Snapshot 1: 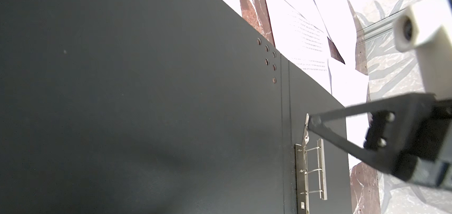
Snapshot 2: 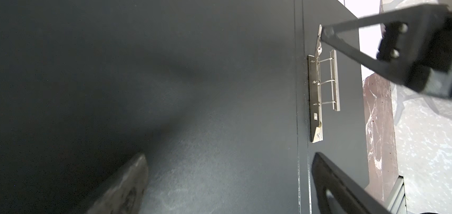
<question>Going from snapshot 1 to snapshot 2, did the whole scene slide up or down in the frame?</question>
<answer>Up</answer>
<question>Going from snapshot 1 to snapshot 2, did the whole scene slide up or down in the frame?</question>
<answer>Up</answer>
